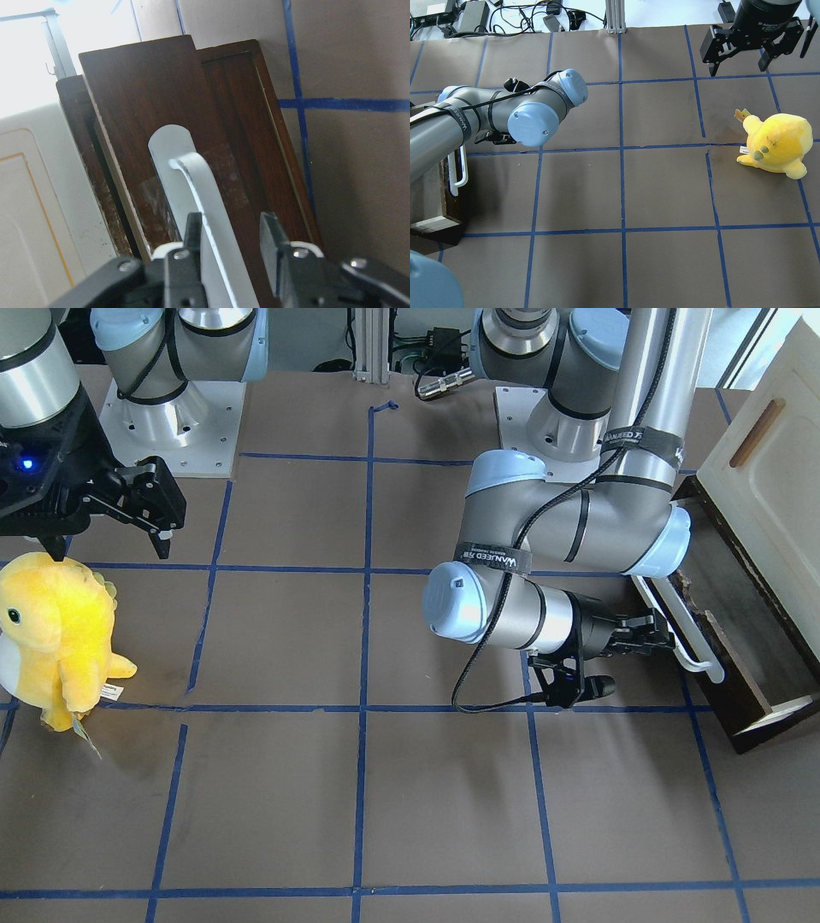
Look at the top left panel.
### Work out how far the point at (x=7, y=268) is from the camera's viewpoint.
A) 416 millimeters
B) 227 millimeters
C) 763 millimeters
B

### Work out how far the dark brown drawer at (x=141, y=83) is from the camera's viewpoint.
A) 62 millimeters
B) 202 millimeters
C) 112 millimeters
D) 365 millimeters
B

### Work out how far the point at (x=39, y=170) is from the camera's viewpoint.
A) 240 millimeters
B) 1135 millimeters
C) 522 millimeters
A

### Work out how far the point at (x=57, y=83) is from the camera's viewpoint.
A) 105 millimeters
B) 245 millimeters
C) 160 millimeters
B

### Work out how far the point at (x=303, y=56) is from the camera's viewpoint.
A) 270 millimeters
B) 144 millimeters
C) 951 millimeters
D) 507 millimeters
A

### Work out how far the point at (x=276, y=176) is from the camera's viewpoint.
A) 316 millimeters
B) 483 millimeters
A

